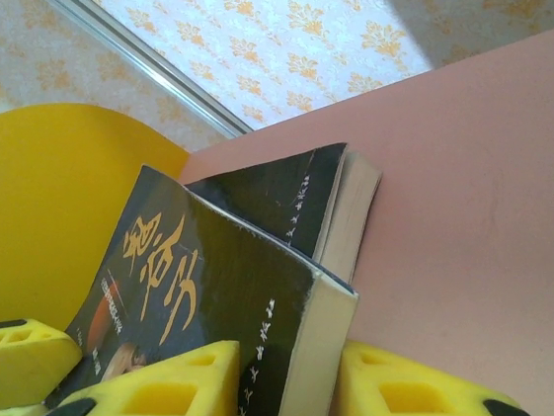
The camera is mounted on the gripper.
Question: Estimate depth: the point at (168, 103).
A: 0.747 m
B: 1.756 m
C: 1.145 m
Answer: A: 0.747 m

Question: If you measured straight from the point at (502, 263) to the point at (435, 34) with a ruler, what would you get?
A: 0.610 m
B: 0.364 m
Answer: B: 0.364 m

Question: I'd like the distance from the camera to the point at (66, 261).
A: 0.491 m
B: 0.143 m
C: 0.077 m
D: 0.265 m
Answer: D: 0.265 m

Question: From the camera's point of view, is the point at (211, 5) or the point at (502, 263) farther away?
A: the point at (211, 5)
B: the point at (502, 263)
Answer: A: the point at (211, 5)

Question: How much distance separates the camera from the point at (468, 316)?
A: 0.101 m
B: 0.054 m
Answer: A: 0.101 m

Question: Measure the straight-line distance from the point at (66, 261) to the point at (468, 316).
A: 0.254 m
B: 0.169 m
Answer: A: 0.254 m

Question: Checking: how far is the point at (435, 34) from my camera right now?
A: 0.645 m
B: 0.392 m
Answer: B: 0.392 m

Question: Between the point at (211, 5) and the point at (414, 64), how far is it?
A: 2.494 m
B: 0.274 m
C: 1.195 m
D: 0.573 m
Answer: B: 0.274 m

